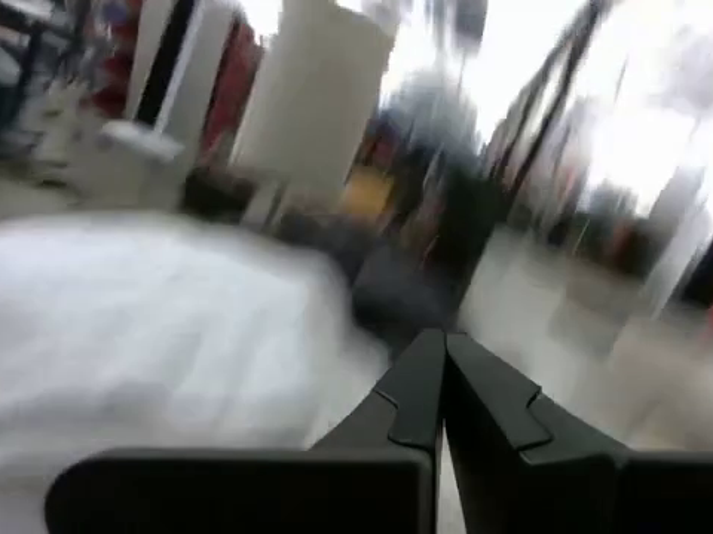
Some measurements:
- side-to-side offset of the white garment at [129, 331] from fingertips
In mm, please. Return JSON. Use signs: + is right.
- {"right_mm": -89}
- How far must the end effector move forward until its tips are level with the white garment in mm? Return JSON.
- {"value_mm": 27}
